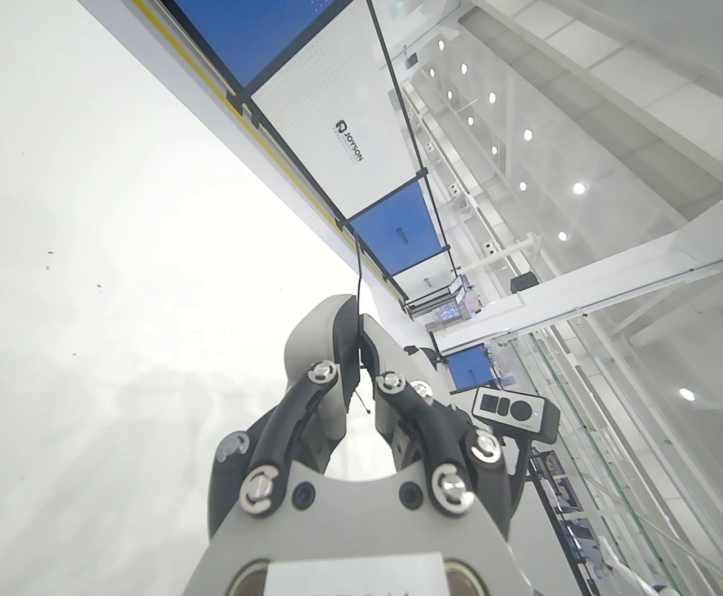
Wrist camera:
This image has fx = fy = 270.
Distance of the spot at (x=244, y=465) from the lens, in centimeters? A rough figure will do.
7 cm.
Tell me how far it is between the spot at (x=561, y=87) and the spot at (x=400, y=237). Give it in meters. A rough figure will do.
2.62 m.
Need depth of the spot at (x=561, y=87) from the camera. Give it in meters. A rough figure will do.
2.87 m.
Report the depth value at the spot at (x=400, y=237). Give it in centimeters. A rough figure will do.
289 cm.
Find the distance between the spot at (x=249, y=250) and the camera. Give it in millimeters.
345 mm.
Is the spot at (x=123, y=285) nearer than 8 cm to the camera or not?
No.
